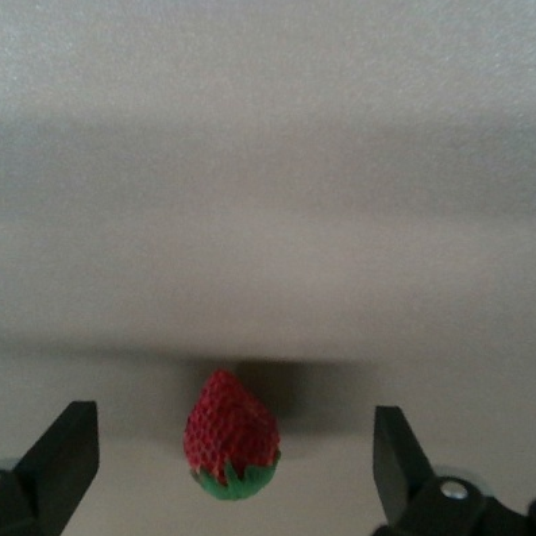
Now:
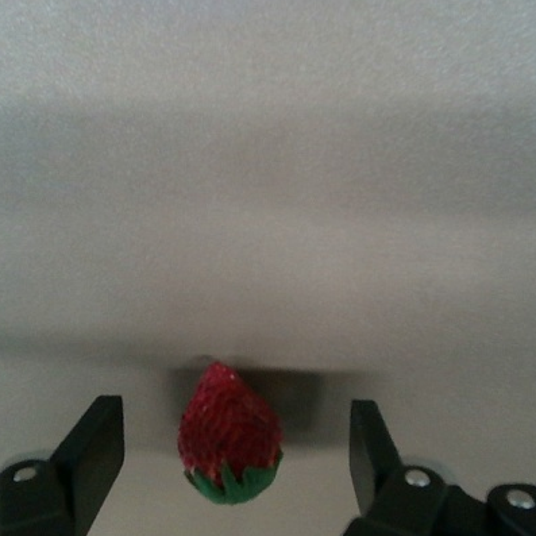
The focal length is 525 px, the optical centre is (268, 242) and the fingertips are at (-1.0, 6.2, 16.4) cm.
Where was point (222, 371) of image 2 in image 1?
[224, 378]
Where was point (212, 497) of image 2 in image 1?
[216, 493]
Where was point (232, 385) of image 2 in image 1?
[234, 390]
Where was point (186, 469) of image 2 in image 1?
[192, 468]
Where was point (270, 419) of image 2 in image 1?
[269, 421]
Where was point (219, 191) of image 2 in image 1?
[220, 197]
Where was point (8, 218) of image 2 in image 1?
[10, 225]
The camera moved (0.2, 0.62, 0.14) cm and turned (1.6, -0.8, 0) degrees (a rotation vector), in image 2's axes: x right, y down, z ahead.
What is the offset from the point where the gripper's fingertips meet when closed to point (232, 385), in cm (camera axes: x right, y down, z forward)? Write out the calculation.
Same point in image 1: (234, 390)
Lens distortion: small
Without the rotation = (234, 390) rotated by (-1.6, 0.8, 0) degrees = (241, 406)
Shift in y = 406 − 385 = 21 px
Pixels from centre = 406 − 242 = 164 px
Depth = (focal length × move down − pixels from centre × move ahead) / shift = (525 × 0.62 − 164 × 0.14) / 21 = (325.5 − 22.96) / 21 = 302.54 / 21 = 14.4 cm
Right of the camera = (x − centre x) × depth / focal length = (232 − 268) × 14.4 / 525 = -1.0 cm
Down from the camera = (y − centre y) × depth / focal length = (385 − 242) × 14.4 / 525 = 3.9 cm
Offset = (right, down, depth) − fingertips = (-1.0, 3.9, 14.4) − (-1.0, 6.2, 16.4) = (0.0, -2.3, -2.0) cm
Is that point where the fingertips would close? no
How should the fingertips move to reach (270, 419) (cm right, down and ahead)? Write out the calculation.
Same point in image 1: (269, 421)
Lens distortion: small
Without the rotation = (269, 421) rotated by (-1.6, 0.8, 0) degrees = (276, 438)
Shift in y = 438 − 419 = 19 px
Pixels from centre = 438 − 242 = 196 px
Depth = (focal length × move down − pixels from centre × move ahead) / shift = (525 × 0.62 − 196 × 0.14) / 19 = (325.5 − 27.44) / 19 = 298.06 / 19 = 15.7 cm
Right of the camera = (x − centre x) × depth / focal length = (270 − 268) × 15.7 / 525 = 0.1 cm
Down from the camera = (y − centre y) × depth / focal length = (419 − 242) × 15.7 / 525 = 5.3 cm
Offset = (right, down, depth) − fingertips = (0.1, 5.3, 15.7) − (-1.0, 6.2, 16.4) = (1.1, -0.9, -0.7) cm
Is that point where the fingertips would close? yes
